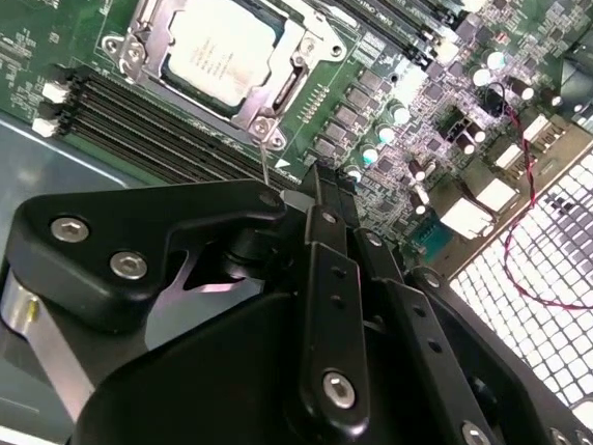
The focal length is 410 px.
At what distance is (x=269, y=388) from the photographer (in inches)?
2.63

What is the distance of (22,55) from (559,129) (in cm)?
26.9

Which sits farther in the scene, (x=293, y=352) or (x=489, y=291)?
(x=489, y=291)

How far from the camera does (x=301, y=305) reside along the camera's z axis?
0.081m

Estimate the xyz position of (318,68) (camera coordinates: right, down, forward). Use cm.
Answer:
(1.1, -7.6, 20.2)

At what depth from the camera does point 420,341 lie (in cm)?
8.2

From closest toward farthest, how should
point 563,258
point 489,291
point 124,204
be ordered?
1. point 124,204
2. point 563,258
3. point 489,291

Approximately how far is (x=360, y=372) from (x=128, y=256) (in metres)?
0.045

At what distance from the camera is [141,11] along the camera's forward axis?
184 millimetres

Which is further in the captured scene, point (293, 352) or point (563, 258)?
point (563, 258)

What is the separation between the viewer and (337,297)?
84 millimetres

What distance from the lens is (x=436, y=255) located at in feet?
0.802

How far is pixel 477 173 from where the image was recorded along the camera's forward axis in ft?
0.713

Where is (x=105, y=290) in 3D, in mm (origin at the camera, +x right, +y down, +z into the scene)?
(-31, 11, 66)

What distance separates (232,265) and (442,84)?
15.6 cm

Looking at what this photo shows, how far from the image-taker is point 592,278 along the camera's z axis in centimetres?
15.6

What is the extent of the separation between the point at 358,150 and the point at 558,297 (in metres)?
0.116

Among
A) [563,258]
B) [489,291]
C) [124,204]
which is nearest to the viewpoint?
[124,204]

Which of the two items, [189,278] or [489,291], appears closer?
[189,278]

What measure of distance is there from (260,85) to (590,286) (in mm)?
165

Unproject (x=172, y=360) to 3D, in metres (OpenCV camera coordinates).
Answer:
(-0.019, 0.021, 0.063)

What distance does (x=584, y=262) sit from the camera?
6.40 inches
